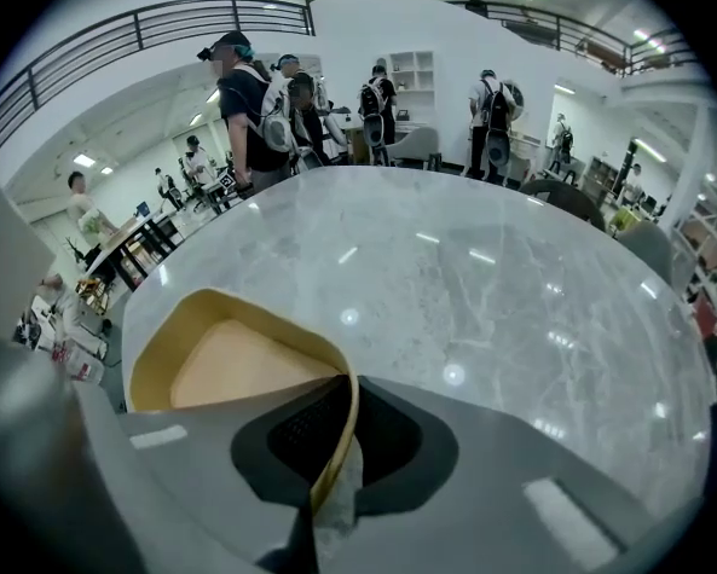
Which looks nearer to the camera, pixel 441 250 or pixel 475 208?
pixel 441 250

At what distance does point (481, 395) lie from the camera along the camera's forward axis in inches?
4.31

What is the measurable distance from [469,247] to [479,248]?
1.6cm

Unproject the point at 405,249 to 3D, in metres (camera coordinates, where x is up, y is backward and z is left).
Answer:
(0.046, -0.220, -0.058)

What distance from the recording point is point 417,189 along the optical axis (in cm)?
33.1

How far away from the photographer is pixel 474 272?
197mm

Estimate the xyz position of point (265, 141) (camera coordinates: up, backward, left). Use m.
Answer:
(0.682, -0.664, 0.430)

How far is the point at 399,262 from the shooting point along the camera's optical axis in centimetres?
20.6

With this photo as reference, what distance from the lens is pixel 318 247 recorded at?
0.223 metres

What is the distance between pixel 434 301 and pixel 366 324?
71 millimetres

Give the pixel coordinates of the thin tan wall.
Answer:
(353, 410)

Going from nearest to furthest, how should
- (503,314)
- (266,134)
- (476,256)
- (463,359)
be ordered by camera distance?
1. (463,359)
2. (503,314)
3. (476,256)
4. (266,134)

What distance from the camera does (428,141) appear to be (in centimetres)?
105.8

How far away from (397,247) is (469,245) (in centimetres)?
10.4

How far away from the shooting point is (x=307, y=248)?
22.3 centimetres

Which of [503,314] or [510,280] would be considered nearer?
[503,314]

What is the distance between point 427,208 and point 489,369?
25.5cm

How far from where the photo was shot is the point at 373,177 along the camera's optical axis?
0.365m
